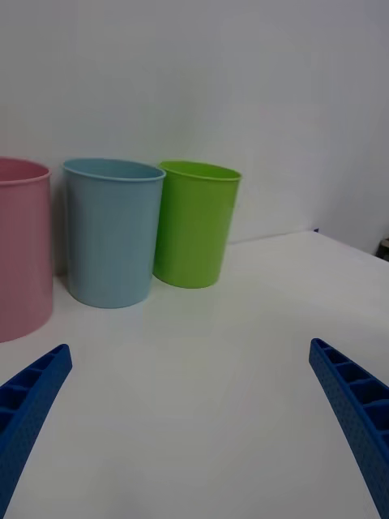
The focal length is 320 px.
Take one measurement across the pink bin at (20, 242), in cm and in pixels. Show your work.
Physical span ≈ 25.3 cm
Edge pixels: (26, 160), (26, 334)
Apparent span = 334 − 160 = 174 px
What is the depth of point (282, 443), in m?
0.34
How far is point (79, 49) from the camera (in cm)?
48.2
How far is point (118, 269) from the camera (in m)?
0.52
